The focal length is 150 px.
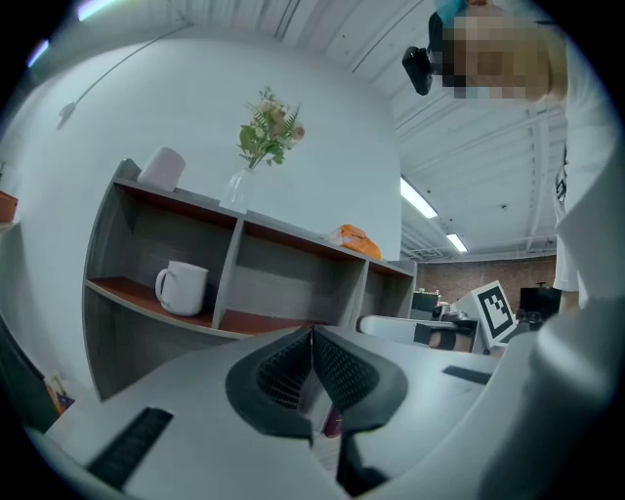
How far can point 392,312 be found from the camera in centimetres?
49.8

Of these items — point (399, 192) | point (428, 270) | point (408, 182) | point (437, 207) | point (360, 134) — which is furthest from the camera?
point (428, 270)

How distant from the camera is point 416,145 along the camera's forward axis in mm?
1332

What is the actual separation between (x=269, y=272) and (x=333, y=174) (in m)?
0.43

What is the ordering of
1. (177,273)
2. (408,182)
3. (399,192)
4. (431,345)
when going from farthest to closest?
(408,182)
(399,192)
(177,273)
(431,345)

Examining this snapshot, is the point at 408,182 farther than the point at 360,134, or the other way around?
the point at 408,182

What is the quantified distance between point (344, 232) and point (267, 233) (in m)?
0.20

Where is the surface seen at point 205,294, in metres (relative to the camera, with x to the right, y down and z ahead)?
(-0.271, 0.111, 0.315)

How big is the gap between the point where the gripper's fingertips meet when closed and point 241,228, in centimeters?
22.3

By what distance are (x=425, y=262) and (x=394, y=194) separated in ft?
17.96

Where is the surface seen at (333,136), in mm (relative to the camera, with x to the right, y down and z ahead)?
(89, -503, 549)

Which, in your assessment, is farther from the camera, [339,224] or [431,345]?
[339,224]

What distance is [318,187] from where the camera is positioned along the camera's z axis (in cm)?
49.0

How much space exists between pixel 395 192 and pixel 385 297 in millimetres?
537

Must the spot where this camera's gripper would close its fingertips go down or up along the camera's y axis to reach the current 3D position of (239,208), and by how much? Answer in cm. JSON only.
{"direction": "up", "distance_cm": 14.6}

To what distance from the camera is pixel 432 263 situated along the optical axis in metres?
4.52

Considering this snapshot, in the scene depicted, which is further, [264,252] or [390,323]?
[264,252]

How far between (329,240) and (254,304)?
10.48 inches

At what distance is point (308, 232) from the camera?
441 millimetres

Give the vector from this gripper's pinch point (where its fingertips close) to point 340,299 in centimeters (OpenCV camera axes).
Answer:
(7.3, 9.2, 31.2)

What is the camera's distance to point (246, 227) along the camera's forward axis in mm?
300

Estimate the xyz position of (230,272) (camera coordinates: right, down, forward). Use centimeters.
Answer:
(-16.1, 4.4, 26.6)

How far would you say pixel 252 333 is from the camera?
9.97 inches

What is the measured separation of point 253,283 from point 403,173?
7.969ft

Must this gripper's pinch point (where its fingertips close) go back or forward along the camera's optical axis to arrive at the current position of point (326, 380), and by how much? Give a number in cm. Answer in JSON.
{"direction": "back", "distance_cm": 2.6}

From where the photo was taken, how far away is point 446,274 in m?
3.90

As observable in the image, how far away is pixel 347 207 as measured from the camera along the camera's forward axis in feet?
1.76
